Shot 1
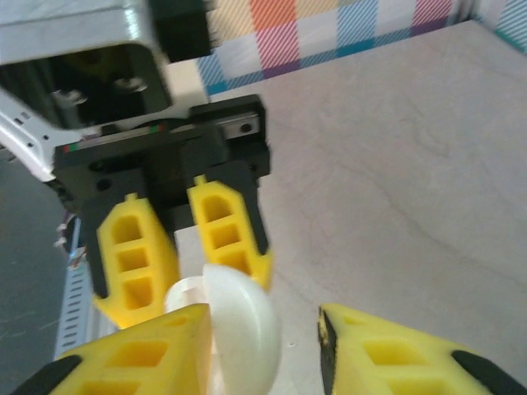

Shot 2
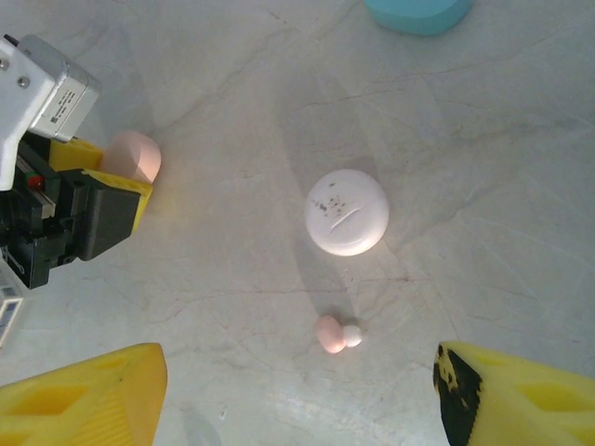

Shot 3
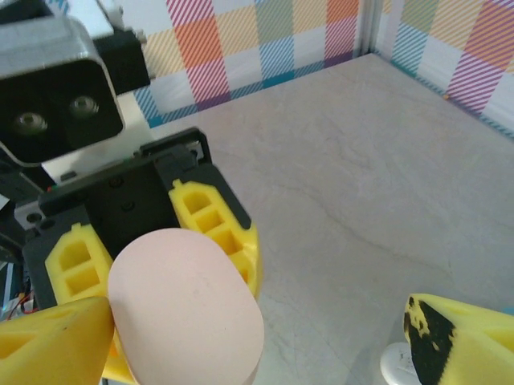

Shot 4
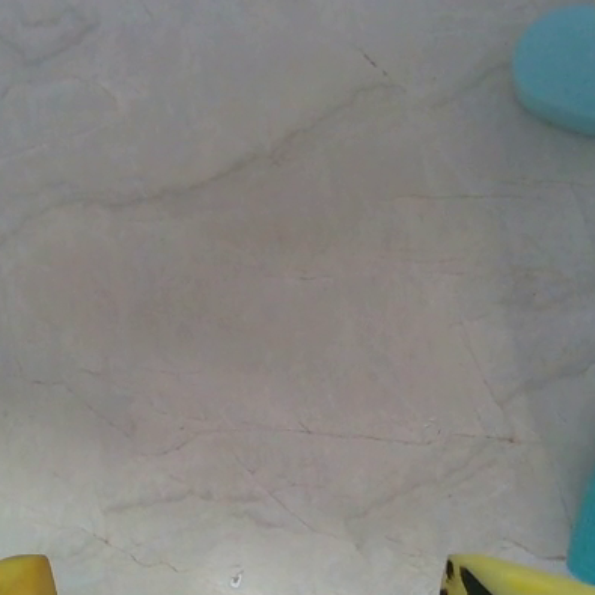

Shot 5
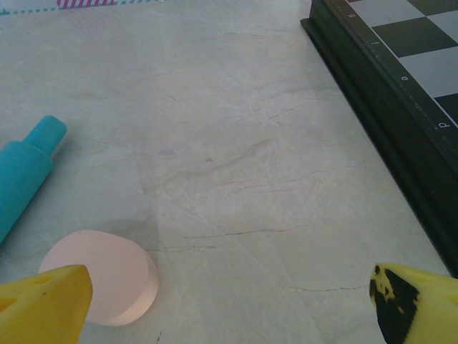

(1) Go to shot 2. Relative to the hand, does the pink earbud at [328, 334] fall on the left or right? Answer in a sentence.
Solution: I'm going with right.
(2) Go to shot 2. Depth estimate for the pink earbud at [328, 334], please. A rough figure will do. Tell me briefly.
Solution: Looks like 21 centimetres.
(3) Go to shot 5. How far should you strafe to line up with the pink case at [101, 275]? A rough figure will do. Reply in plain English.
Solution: 6 centimetres to the left to line up with the pink case at [101, 275].
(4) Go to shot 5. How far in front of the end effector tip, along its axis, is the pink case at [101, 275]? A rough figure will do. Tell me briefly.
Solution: Close to 3 centimetres.
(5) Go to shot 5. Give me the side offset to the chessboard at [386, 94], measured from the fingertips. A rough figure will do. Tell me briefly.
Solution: Just about 10 centimetres to the right.
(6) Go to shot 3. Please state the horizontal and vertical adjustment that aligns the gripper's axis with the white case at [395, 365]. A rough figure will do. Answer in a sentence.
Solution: Correction is 15 centimetres to the right and 23 centimetres down.
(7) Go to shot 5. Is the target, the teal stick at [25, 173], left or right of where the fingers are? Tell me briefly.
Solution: left
